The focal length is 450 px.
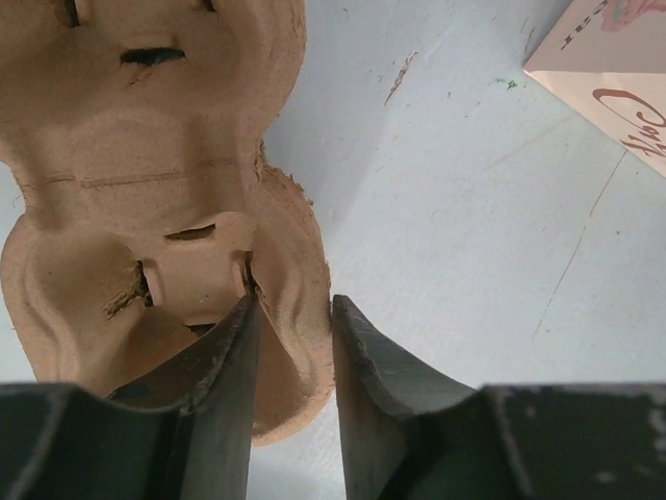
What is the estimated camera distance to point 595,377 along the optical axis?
0.27 m

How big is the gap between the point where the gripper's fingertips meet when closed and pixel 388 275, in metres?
0.09

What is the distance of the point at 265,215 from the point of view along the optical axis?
119 millimetres

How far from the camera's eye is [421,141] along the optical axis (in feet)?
0.68

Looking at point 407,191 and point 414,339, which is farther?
point 414,339

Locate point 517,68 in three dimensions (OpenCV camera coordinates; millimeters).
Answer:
(79, -78, 198)

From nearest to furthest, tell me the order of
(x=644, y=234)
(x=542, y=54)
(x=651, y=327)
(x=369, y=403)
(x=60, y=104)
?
(x=369, y=403) < (x=60, y=104) < (x=542, y=54) < (x=644, y=234) < (x=651, y=327)

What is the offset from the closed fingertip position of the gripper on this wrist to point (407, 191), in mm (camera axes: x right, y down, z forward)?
(48, -46, 67)

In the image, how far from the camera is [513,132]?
0.685 ft

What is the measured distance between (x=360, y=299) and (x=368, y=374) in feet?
0.51

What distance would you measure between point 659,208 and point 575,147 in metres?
0.06

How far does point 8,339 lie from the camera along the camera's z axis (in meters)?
0.23

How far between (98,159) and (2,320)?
17.8cm

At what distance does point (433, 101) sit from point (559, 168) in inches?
2.75

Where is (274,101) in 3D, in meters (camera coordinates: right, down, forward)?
(-0.014, -0.036, 0.107)

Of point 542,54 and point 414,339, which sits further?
point 414,339

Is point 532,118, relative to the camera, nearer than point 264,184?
No

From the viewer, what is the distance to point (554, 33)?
0.19m

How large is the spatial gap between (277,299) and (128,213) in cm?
4.8

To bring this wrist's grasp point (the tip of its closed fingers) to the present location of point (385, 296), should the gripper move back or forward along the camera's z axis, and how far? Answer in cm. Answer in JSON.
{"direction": "forward", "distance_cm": 8.8}

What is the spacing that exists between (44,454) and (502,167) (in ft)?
0.71

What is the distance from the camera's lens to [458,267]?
0.23m

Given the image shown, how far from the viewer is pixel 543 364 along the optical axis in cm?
26.3

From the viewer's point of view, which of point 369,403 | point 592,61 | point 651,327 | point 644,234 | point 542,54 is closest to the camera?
point 369,403

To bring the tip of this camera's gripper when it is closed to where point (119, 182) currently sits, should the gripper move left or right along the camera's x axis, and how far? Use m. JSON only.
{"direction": "left", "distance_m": 0.040}

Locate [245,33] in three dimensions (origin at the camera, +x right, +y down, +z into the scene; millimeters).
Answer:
(-20, -50, 101)

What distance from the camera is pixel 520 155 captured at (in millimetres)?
213
